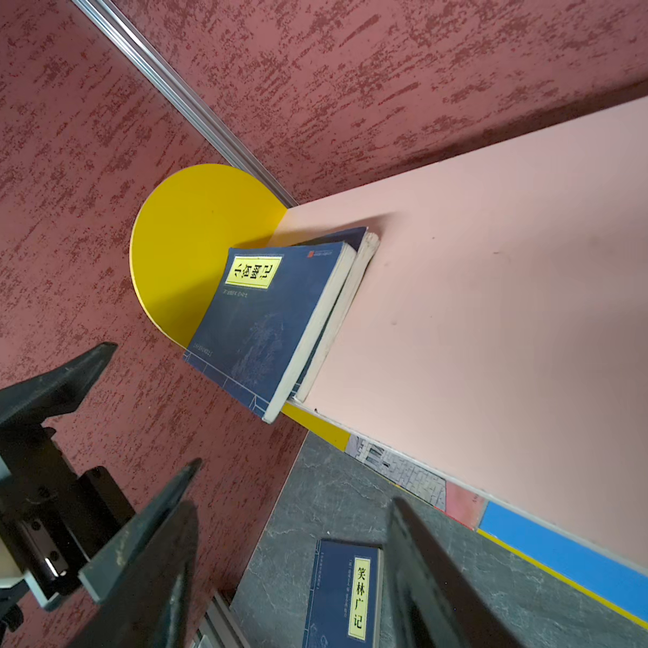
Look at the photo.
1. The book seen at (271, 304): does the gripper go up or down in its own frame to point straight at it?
down
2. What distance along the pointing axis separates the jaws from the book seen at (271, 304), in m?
0.208
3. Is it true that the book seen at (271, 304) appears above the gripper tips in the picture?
yes
